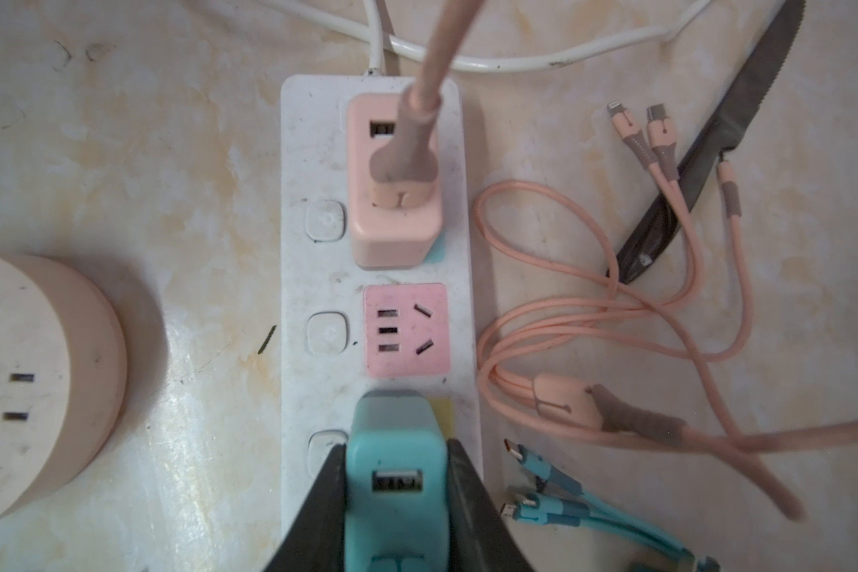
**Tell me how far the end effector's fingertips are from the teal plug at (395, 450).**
18 mm

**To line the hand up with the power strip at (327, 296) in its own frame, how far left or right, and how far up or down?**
29 mm left, then 25 mm up

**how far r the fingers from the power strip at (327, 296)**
62 mm

